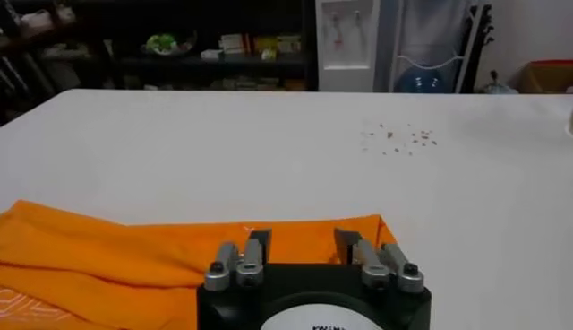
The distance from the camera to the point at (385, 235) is 33.7 cm.
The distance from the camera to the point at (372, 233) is 34.0 cm.
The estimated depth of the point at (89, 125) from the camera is 64.1 cm.
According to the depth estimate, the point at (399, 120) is 52.6 cm from the camera.
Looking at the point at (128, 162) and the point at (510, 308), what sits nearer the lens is the point at (510, 308).
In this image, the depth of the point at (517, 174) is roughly 39.8 cm.
